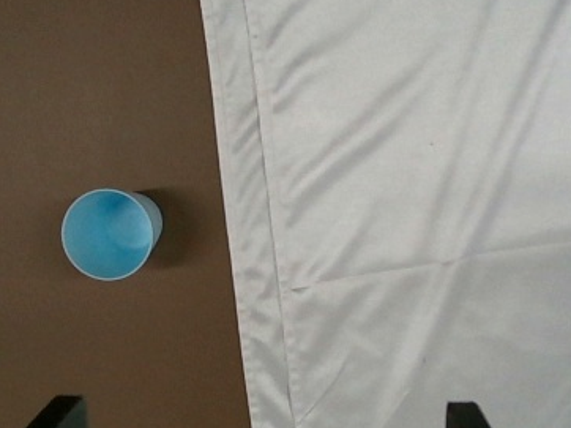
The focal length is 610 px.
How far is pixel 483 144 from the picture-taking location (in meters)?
0.57

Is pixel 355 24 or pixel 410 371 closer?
pixel 355 24

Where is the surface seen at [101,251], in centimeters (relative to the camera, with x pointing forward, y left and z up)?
(57.5, 17.0, -3.5)

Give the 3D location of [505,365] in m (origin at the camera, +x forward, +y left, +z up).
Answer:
(0.598, -0.217, -0.149)

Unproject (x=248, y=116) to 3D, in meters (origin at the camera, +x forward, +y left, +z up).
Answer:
(0.577, 0.035, 0.092)

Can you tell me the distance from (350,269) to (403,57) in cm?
20.6

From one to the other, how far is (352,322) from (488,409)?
0.16 m

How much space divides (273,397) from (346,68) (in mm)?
326

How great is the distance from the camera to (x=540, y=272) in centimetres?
58.6

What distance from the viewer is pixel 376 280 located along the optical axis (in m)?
0.59

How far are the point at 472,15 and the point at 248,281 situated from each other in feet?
1.08

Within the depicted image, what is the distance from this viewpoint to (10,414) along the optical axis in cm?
61.5

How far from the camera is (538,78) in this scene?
0.56m

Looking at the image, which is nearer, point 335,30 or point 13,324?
point 335,30

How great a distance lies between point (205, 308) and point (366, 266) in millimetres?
161

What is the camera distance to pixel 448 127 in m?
0.57

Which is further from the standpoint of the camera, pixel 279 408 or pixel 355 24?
pixel 279 408

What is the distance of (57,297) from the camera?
23.72 inches

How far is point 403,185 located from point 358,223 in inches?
2.18

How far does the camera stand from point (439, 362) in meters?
0.60

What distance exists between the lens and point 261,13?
0.56 metres
